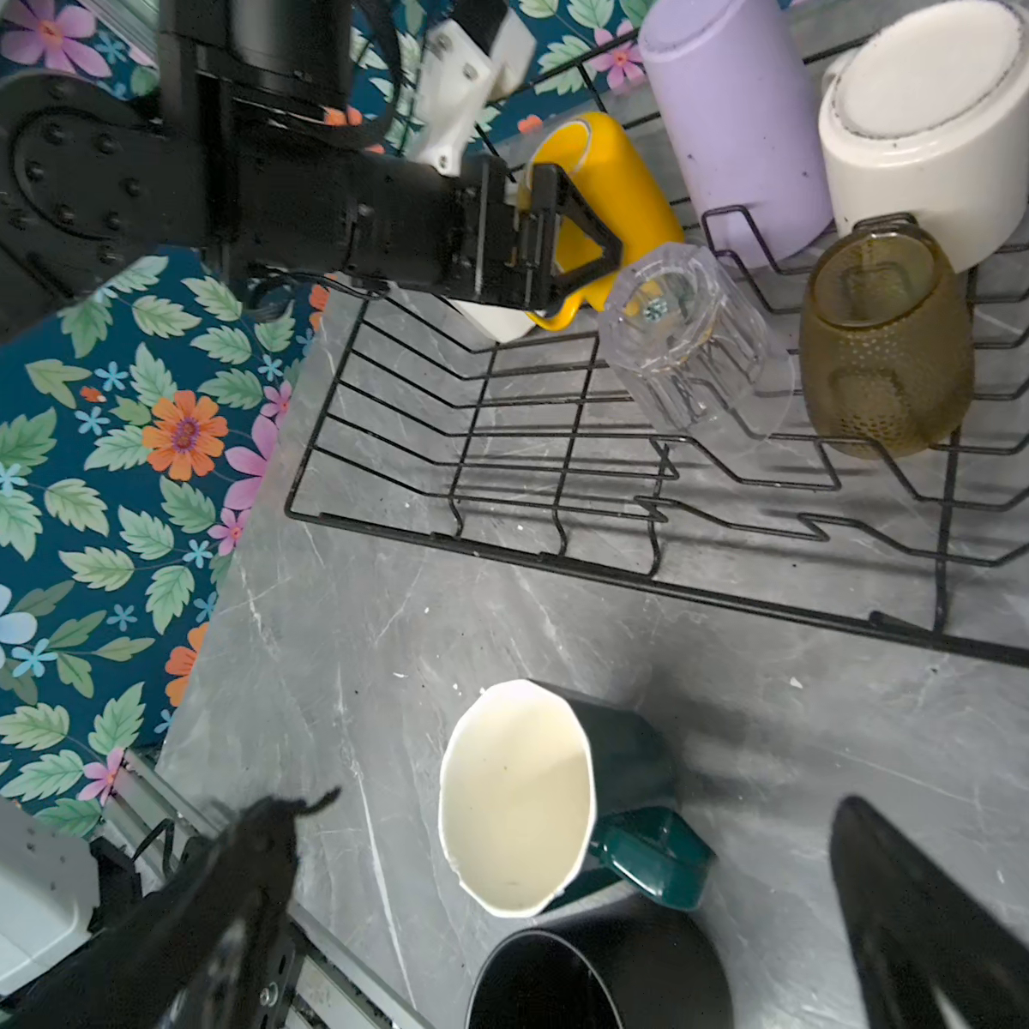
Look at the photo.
> What's the span of the dark green mug @ (x=558, y=820) along its longest direction?
A: 18 centimetres
B: 11 centimetres
B
> From the camera's point of view, is the white mug @ (x=930, y=109) or the dark green mug @ (x=558, y=820) farther away?
A: the white mug
B: the dark green mug
B
> Which is nearer to us in this shot, the matte black cylindrical mug @ (x=622, y=966) or the yellow mug @ (x=587, y=147)?
A: the matte black cylindrical mug
B: the yellow mug
A
